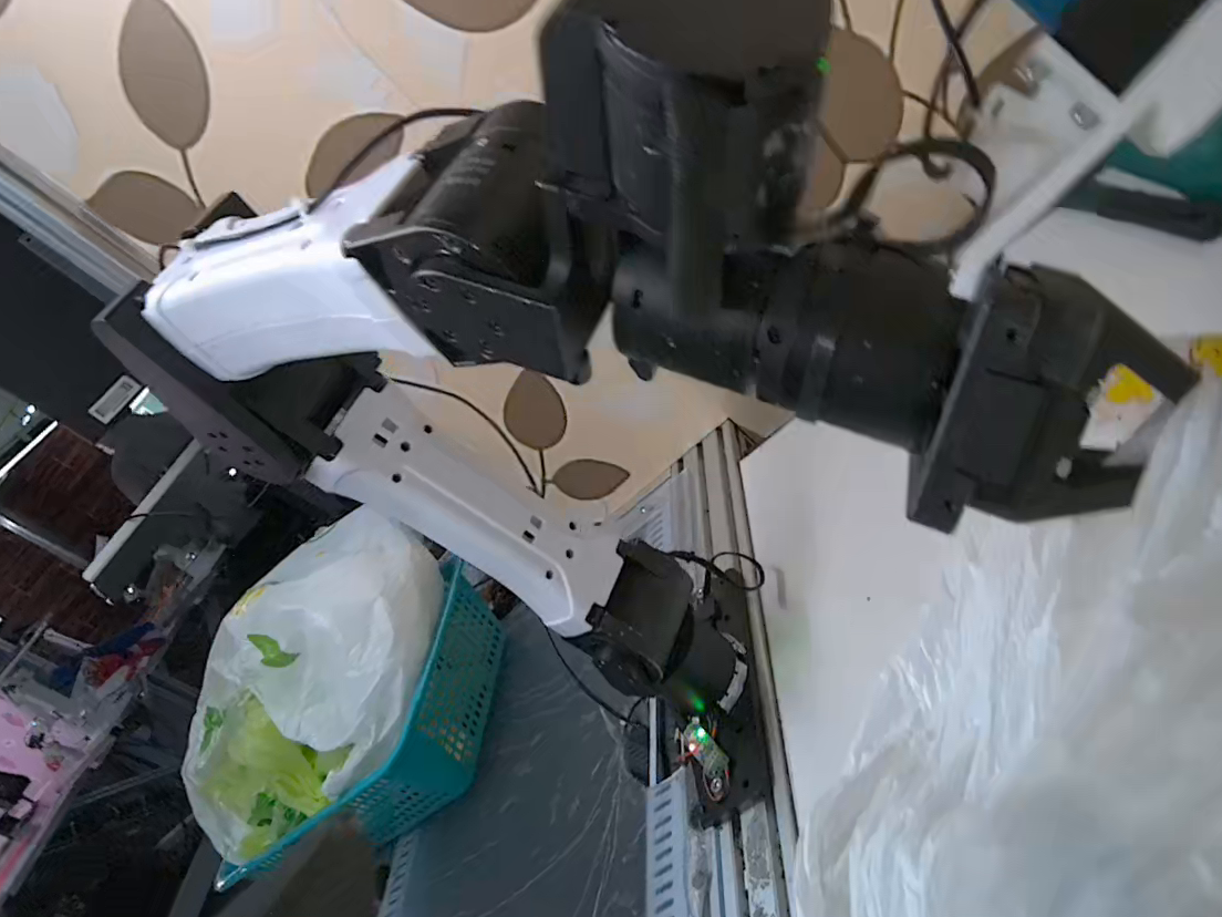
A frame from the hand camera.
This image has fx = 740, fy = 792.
how wide the bag at x=321, y=642 is? Reply in plain English.
Answer: My estimate is 21.6 cm.
Say the depth of the bag at x=321, y=642. Reply in plain English.
Answer: Looks like 73.4 cm.
Tell me how long the bag at x=321, y=642 is, end to end. Reply in plain English.
Answer: 33.1 cm, roughly.
